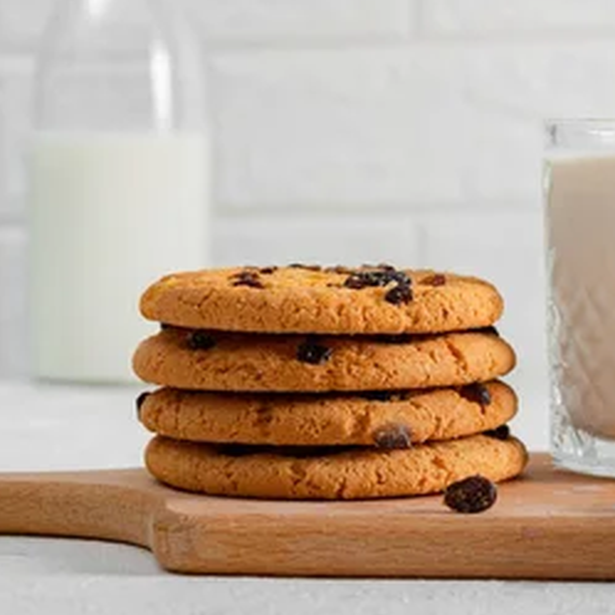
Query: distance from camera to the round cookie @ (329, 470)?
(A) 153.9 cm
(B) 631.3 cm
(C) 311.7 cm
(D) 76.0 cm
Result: (D)
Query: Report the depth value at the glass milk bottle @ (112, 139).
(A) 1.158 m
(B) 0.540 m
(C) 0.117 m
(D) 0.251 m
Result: (A)
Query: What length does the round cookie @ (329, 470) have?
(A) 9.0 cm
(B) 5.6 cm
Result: (A)
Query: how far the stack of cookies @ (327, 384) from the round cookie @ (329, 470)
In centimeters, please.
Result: 2.1 cm
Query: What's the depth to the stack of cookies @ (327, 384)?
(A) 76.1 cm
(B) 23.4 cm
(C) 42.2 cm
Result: (A)
